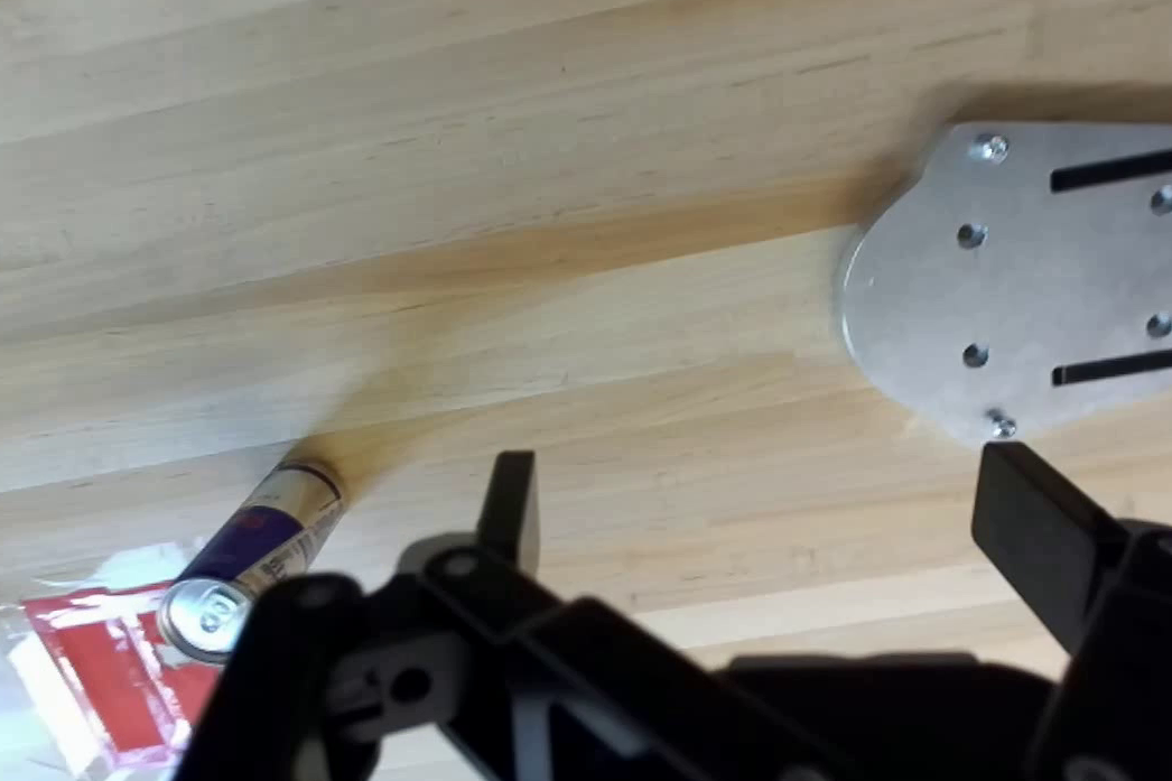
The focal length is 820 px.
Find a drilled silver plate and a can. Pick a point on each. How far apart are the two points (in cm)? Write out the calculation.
Drilled silver plate: at (1090, 262), depth ≈ 44.4 cm
Can: at (268, 540), depth ≈ 43.5 cm
Gap in the image plane ≈ 46.7 cm
Depth gap = 44.4 − 43.5 = 0.9 cm
Distance = √(gap in the image plane² + depth gap²) = √(46.7² + 0.9²) = 46.7 cm
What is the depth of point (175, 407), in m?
0.510
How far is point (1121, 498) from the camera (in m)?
0.512
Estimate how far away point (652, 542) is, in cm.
53.4
